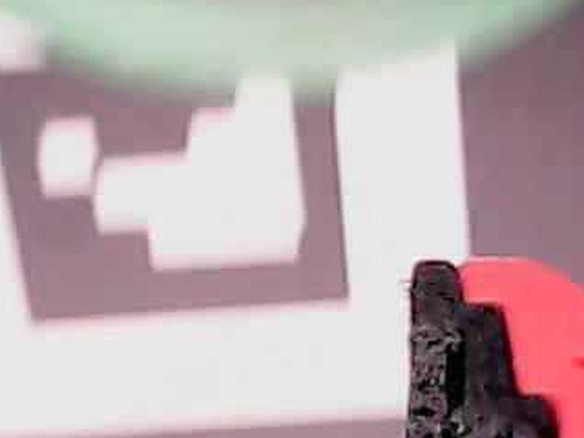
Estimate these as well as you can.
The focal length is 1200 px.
point (154, 139) z distance from camera: 14 centimeters
camera depth of point (93, 265): 15 centimeters
sensor-to-point (524, 93) distance: 13 centimeters
